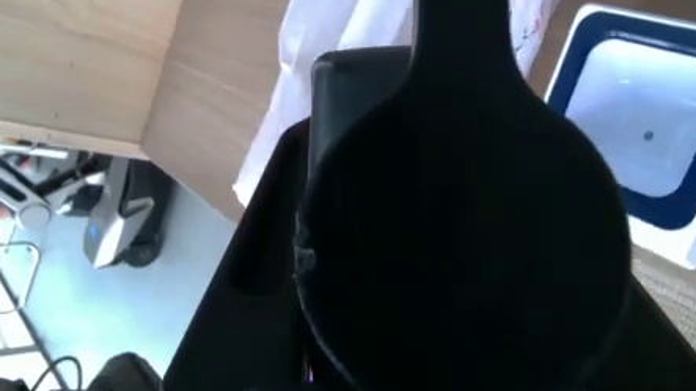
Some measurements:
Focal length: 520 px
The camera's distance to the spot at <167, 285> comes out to 2.01 metres.
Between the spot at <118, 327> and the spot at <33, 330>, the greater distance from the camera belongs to the spot at <33, 330>.
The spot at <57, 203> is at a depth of 1.81 metres.
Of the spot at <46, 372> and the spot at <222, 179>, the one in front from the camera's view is the spot at <222, 179>.
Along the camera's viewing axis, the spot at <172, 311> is 1.97 metres out.
